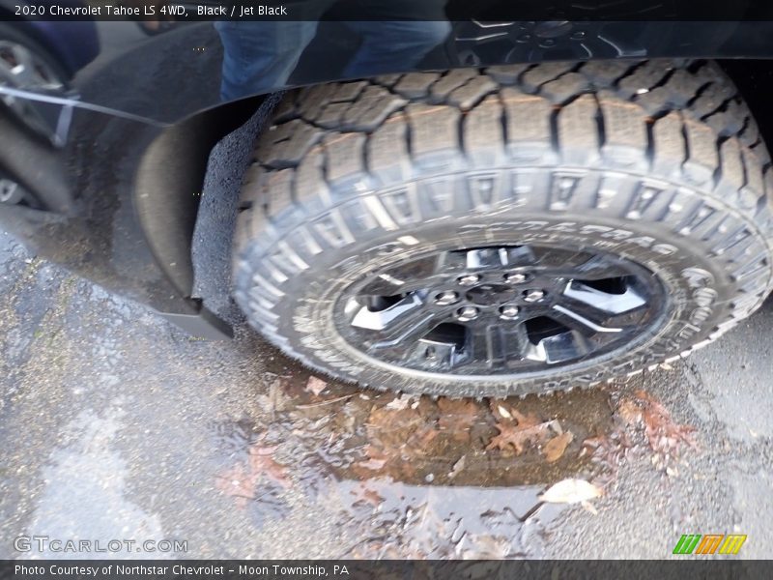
- Which is farther away in this picture, point <356, 132> or the center cap? Format: JSON
- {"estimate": "center cap"}
- From where this photo was taken, how far away is the tire sidewall at <507, 225>? Answer in feet. Format: JSON
- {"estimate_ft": 4.3}
- Roughly how far is the tire sidewall at <507, 225> from the center cap at <490, 294> in the actual scene? Answer in feet. Format: JSON
- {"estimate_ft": 0.7}
- From the camera's viewpoint, is point <711, 443> closer in than point <441, 40>? Format: JSON
- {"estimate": false}
- Estimate depth: point <704, 210>. Answer in feet. Format: JSON
- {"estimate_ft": 4.3}
